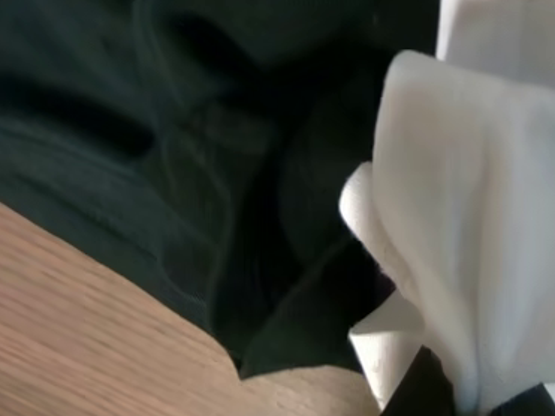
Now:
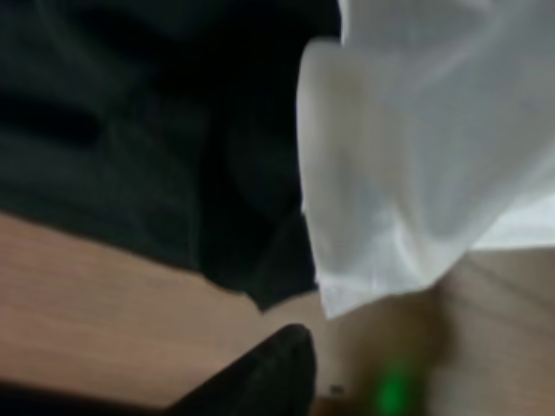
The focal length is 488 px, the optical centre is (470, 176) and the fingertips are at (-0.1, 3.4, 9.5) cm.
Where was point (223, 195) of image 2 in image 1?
[261, 235]
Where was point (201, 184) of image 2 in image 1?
[241, 217]
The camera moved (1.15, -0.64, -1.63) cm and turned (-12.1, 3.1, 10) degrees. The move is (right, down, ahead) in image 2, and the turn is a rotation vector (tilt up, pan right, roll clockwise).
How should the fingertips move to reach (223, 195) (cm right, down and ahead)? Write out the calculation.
Match in image 1: (261, 235)
Lens distortion: small
Corrected for the turn = (261, 235) rotated by (12.1, -3.1, -10) degrees = (236, 170)
Disparity in y = 170 - 195 = -25 px
Pixels from centre = 170 - 176 = -6 px
Depth = (focal length × move down - pixels from centre × move ahead) / disparity = (488 × (-0.64) - (-6) × (-1.63)) / (-25) = (-312.32 - 9.78) / (-25) = -322.1 / (-25) = 12.9 cm
Right of the camera = (x - centre x) × depth / focal length = (223 - 470) × 12.9 / 488 = -6.5 cm
Down from the camera = (y - centre y) × depth / focal length = (195 - 176) × 12.9 / 488 = 0.5 cm
Offset = (right, down, depth) - fingertips = (-6.5, 0.5, 12.9) - (-0.1, 3.4, 9.5) = (-6.4, -2.9, 3.4) cm
Between the fingers? no
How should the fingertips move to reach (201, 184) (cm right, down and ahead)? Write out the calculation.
Match in image 1: (241, 217)
Lens distortion: small
Corrected for the turn = (241, 217) rotated by (12.1, -3.1, -10) degrees = (211, 156)
Disparity in y = 156 - 184 = -28 px
Pixels from centre = 156 - 176 = -20 px
Depth = (focal length × move down - pixels from centre × move ahead) / disparity = (488 × (-0.64) - (-20) × (-1.63)) / (-28) = (-312.32 - 32.6) / (-28) = -344.92 / (-28) = 12.3 cm
Right of the camera = (x - centre x) × depth / focal length = (201 - 470) × 12.3 / 488 = -6.8 cm
Down from the camera = (y - centre y) × depth / focal length = (184 - 176) × 12.3 / 488 = 0.2 cm
Offset = (right, down, depth) - fingertips = (-6.8, 0.2, 12.3) - (-0.1, 3.4, 9.5) = (-6.7, -3.2, 2.8) cm
Between the fingers? no
